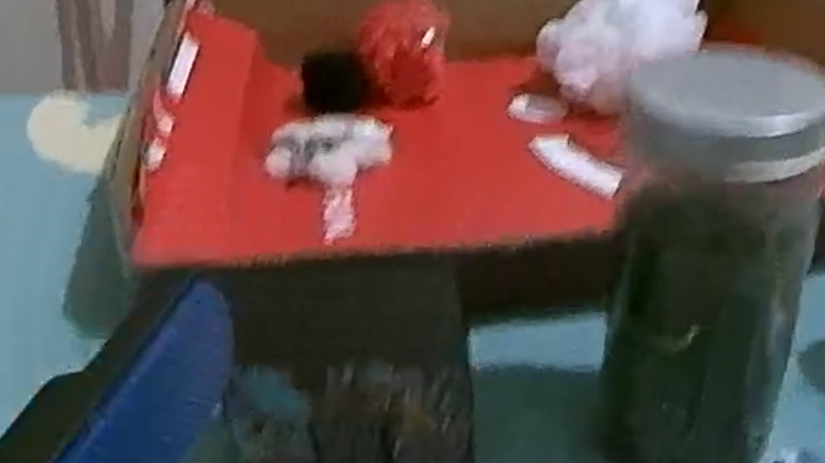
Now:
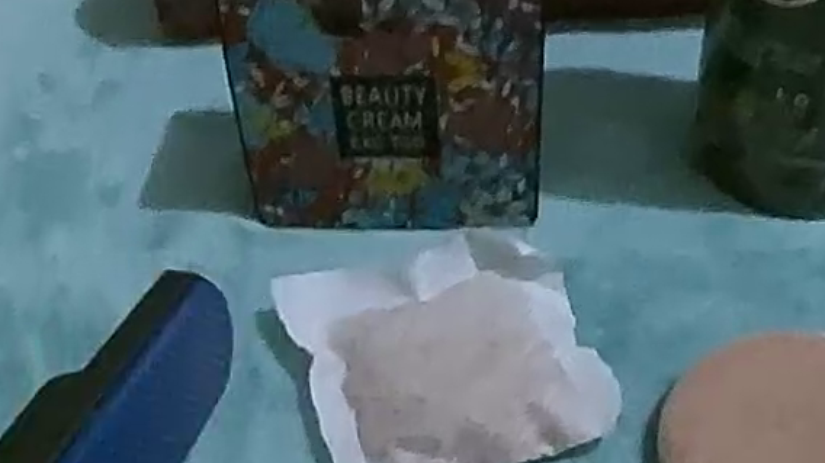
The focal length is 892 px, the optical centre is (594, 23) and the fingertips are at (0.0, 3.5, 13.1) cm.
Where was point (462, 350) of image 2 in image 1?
out of view
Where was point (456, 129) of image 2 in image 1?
[408, 450]
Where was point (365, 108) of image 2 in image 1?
[335, 437]
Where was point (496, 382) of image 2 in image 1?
out of view
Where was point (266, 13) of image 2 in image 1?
[252, 380]
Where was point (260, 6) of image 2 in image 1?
[248, 376]
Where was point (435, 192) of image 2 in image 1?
out of view
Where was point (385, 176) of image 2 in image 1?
out of view
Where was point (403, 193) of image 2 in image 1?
out of view
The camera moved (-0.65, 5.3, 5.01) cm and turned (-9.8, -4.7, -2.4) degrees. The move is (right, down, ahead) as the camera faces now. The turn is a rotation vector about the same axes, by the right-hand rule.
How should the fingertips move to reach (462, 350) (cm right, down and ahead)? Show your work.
Match in image 1: out of view, so can't triangulate
Depth by eye ≈ 16.1 cm
Right of the camera ≈ -2.5 cm
Down from the camera ≈ 6.2 cm
From the fingertips = (right, down, depth) - fingertips = (-2.5, 6.2, 16.1) - (0.0, 3.5, 13.1) = (-2.5, 2.7, 3.0) cm
Between the fingers? no
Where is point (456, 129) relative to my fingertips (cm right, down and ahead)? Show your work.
Match in image 1: (408, 450)
Lens distortion: too large to triangulate
Depth by eye ≈ 19.1 cm
Right of the camera = (x - centre x) × depth / focal length = (456 - 594) × 19.1 / 892 = -3.0 cm
Down from the camera = (y - centre y) × depth / focal length = (129 - 23) × 19.1 / 892 = 2.3 cm
From the fingertips = (right, down, depth) - fingertips = (-3.0, 2.3, 19.1) - (0.0, 3.5, 13.1) = (-3.0, -1.2, 6.0) cm
Between the fingers? no
